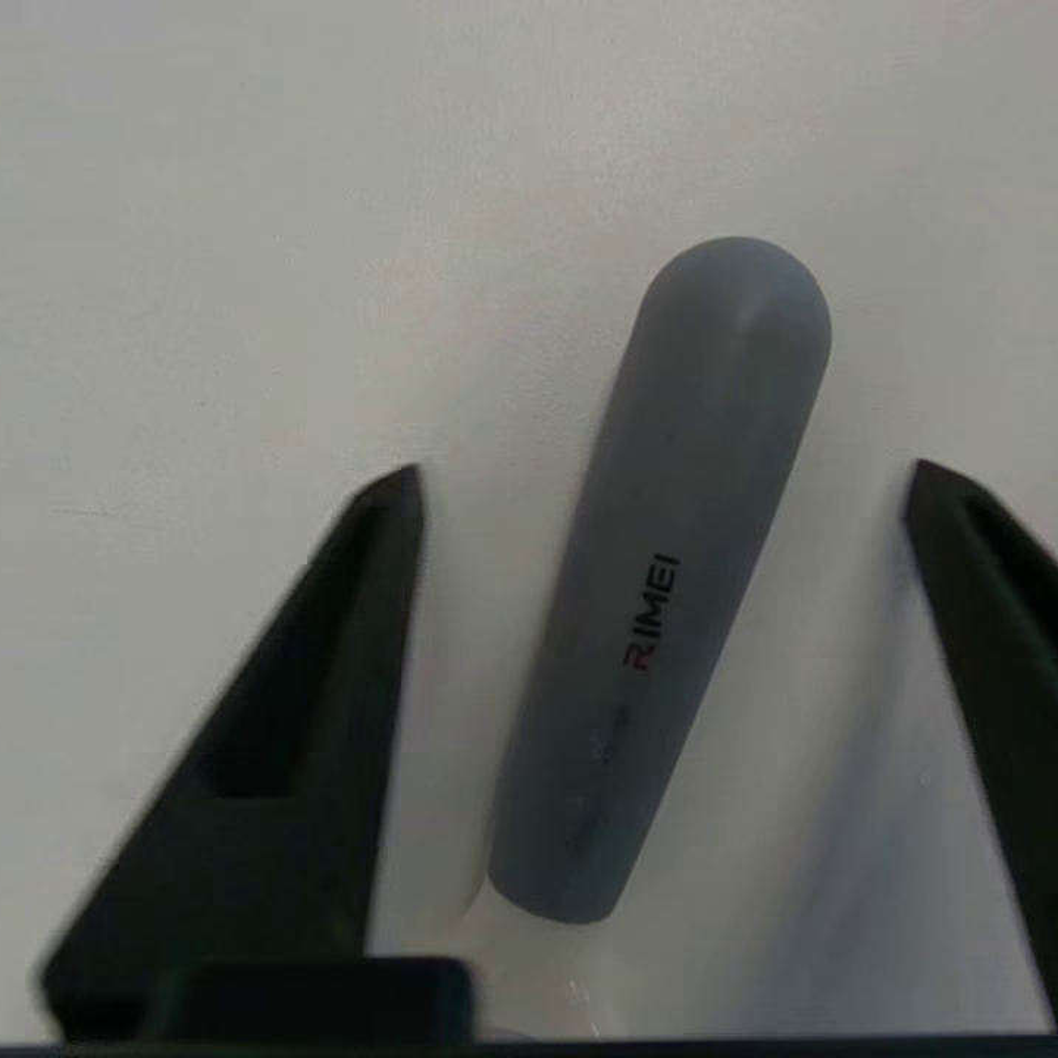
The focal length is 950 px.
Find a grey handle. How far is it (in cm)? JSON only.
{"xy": [729, 343], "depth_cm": 10.4}
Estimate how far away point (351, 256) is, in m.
0.125
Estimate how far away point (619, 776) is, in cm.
11.2
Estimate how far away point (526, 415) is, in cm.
12.8
